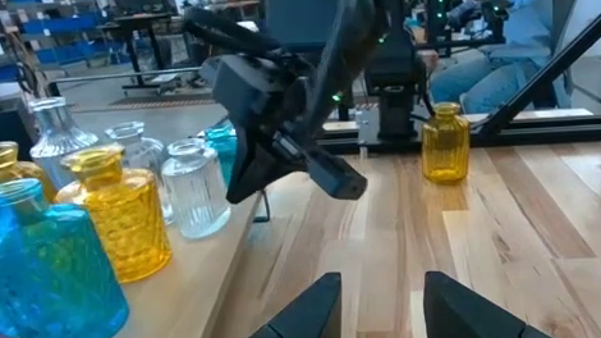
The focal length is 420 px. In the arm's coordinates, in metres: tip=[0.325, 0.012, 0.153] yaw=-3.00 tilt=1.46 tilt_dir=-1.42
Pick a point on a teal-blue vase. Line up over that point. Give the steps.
Teal-blue vase: pixel (42, 261)
Spot straight below the gripper: below the picture
Gap right in the picture ≈ -0.190 m
Gap up in the picture ≈ 0.107 m
Picture right, in the arm's axes = (cos(yaw), sin(yaw)) = (cos(-3.00), sin(-3.00)) = (-0.990, -0.141)
Picture up, in the arm's axes = (-sin(yaw), cos(yaw)) = (0.141, -0.990)
Move = gap right × picture right + gap up × picture up = -0.190 × (-0.990, -0.141) + 0.107 × (0.141, -0.990) = (0.203, -0.079) m
Goal = tip + move = (0.325, 0.012) + (0.203, -0.079) = (0.528, -0.067) m
Length of the move = √(0.203² + (-0.079)²) = 0.218 m
Lined up to begin with (within 0.02 m)? 0.218 ≥ 0.02, so no
